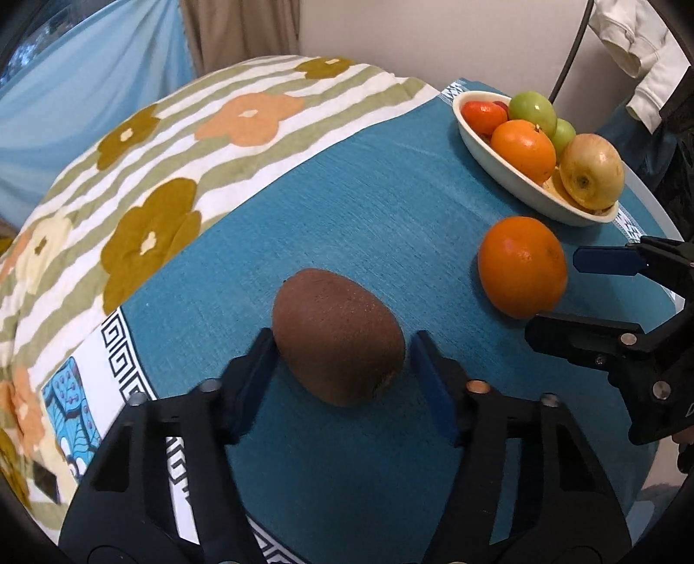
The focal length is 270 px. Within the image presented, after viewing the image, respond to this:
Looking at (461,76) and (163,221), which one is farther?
(461,76)

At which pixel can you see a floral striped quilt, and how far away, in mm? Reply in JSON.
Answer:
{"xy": [143, 182], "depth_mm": 448}

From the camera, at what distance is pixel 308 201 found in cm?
17.6

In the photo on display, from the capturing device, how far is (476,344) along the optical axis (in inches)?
5.00

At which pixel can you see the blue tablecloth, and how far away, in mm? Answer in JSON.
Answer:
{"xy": [369, 208], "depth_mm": 173}

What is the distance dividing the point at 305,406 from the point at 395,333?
56 millimetres

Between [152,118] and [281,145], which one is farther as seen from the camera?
[152,118]

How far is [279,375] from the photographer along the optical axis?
119mm

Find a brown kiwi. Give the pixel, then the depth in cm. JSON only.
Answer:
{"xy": [338, 336], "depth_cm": 9.5}

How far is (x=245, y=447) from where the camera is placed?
10.0 centimetres

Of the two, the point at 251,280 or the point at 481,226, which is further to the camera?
the point at 481,226

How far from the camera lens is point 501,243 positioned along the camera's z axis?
11.5cm

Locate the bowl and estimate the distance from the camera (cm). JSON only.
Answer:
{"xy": [512, 178], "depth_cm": 15.8}

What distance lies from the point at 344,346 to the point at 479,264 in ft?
0.280

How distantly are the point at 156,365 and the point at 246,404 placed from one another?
0.292ft

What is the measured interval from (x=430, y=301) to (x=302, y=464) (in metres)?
0.107

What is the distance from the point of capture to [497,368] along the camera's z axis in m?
0.120

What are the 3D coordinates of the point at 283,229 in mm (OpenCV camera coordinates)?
(-39, -23, 164)

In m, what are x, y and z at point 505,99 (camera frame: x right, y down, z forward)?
(0.191, -0.199, 0.232)

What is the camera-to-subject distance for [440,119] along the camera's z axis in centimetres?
24.2

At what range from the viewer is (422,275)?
0.148 m
